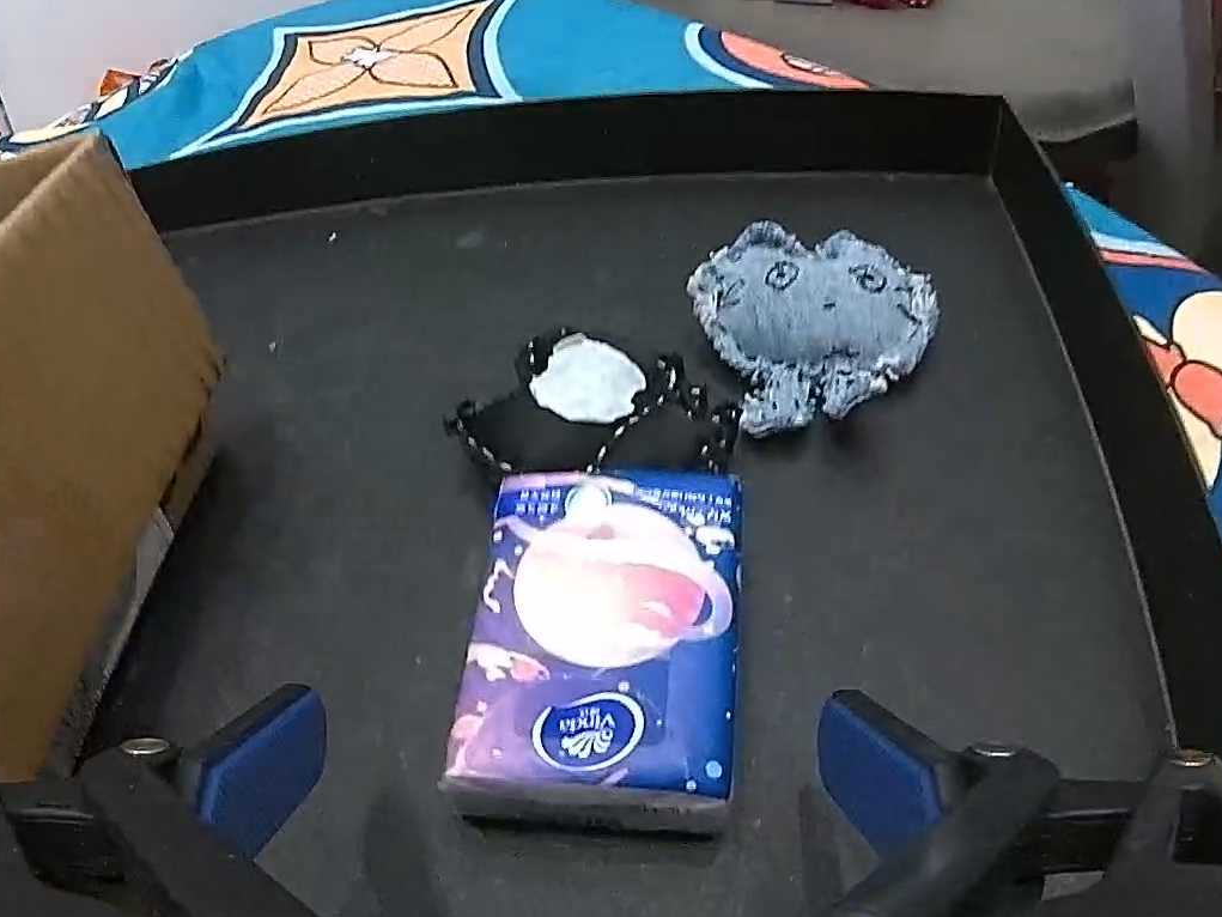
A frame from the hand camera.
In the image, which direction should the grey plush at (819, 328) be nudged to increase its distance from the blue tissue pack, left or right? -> right
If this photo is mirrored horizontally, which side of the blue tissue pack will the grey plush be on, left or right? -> left
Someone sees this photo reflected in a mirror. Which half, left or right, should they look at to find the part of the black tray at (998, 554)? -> left
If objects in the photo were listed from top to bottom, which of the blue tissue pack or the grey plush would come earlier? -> the grey plush
